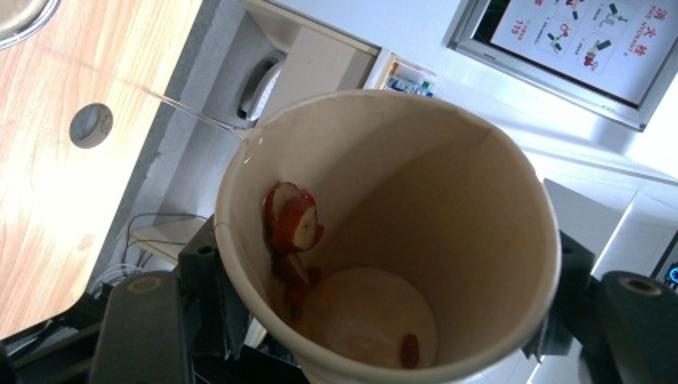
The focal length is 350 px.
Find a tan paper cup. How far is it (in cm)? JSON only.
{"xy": [419, 180], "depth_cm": 12.2}
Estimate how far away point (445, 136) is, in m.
0.103
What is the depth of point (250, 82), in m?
1.932
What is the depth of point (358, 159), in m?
0.121
